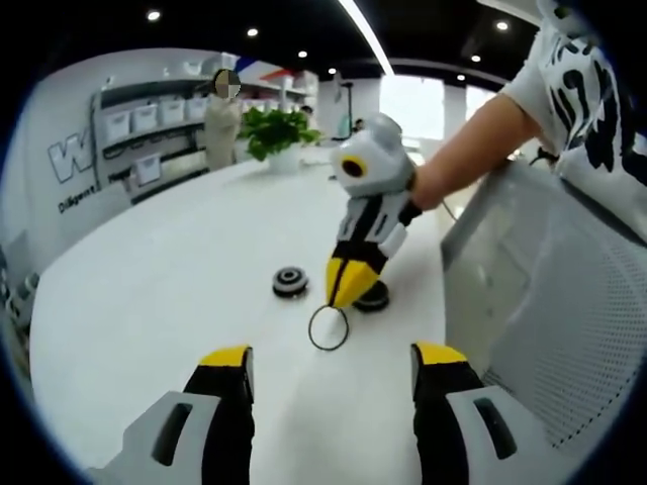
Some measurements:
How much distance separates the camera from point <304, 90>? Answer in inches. approx. 130.2in
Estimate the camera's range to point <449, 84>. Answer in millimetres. approx. 3165mm
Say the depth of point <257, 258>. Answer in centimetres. approx. 31.9cm
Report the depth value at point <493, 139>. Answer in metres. approx. 0.204m
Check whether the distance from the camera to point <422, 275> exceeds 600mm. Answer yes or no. no
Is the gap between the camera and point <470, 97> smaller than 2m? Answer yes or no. no
